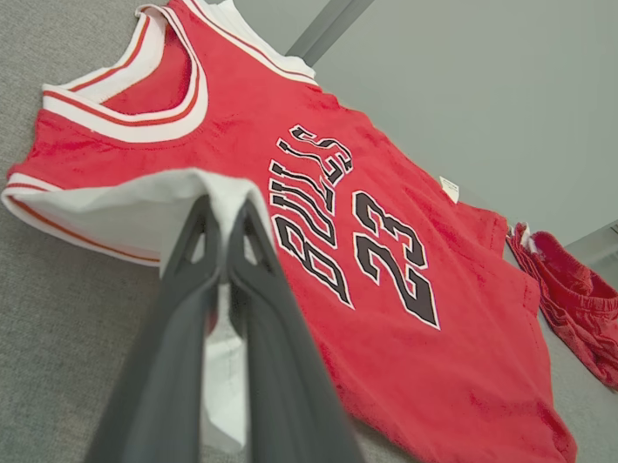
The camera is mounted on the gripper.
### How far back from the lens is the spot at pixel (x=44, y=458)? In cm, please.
13.4 centimeters.

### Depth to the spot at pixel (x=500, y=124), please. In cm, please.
96.2 centimeters.

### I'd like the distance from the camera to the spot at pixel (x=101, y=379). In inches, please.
6.1 inches.

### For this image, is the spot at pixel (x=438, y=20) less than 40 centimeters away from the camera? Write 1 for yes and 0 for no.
0

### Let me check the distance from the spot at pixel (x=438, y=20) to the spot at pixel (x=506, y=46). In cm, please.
14.6 centimeters.

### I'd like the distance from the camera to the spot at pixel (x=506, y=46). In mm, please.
823 millimeters.

